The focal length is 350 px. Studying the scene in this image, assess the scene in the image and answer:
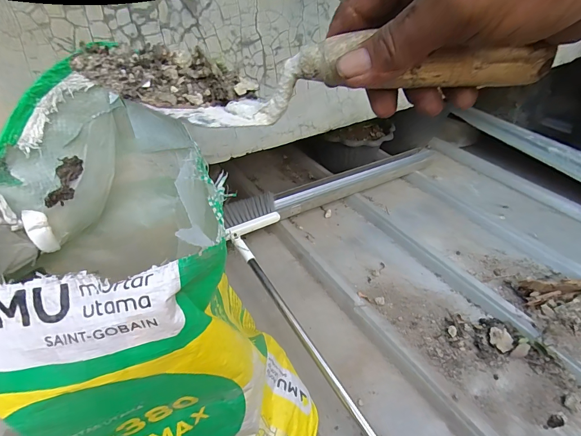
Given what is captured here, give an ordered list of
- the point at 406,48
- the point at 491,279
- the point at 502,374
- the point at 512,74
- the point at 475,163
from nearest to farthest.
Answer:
the point at 406,48 < the point at 512,74 < the point at 502,374 < the point at 491,279 < the point at 475,163

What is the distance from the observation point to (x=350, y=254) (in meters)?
0.927

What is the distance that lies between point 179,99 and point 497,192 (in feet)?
3.881

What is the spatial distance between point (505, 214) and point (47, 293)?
114.9 centimetres

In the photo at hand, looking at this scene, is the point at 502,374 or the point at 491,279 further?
the point at 491,279

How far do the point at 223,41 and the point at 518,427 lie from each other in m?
0.805

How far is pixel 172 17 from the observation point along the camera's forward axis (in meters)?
0.461

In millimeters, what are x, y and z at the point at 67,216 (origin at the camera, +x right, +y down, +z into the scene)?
(-236, -2, 368)

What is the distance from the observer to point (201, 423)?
358 millimetres

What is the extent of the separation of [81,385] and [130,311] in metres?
0.074

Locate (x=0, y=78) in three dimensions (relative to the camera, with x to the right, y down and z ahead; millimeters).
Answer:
(-339, -163, 405)

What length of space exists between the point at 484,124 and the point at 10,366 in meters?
1.396

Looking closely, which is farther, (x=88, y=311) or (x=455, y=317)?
(x=455, y=317)

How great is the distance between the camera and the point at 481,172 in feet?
4.091

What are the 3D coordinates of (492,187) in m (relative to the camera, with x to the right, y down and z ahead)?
(0.676, -0.101, 1.159)

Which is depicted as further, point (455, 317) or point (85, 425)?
point (455, 317)

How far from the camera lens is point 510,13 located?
0.447 feet

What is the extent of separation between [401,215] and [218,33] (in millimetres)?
748

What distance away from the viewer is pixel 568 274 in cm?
87.6

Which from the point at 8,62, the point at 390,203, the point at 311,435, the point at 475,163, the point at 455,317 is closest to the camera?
the point at 8,62

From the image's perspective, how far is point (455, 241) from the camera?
962 millimetres

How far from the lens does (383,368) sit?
0.688 m

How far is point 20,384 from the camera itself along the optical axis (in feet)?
0.834
